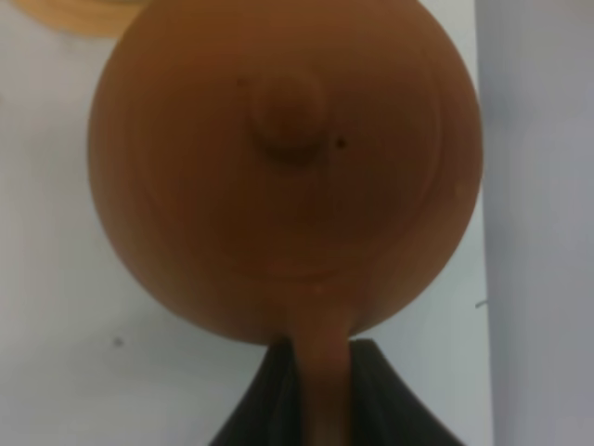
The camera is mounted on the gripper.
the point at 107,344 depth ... 181 millimetres
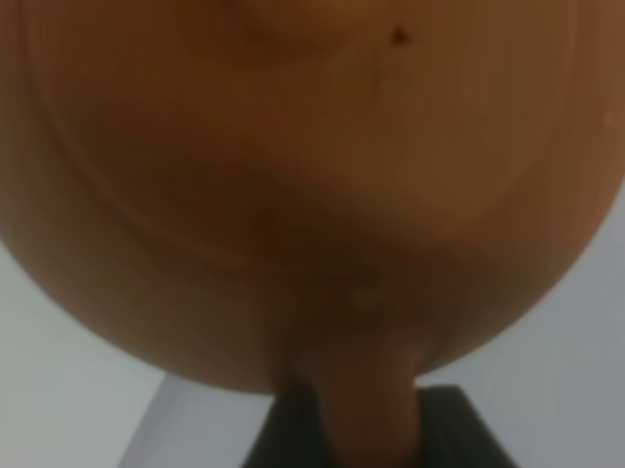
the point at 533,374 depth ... 443 millimetres
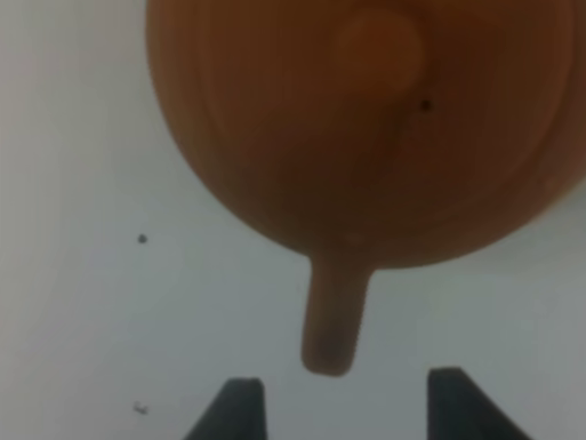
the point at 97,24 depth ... 183 millimetres
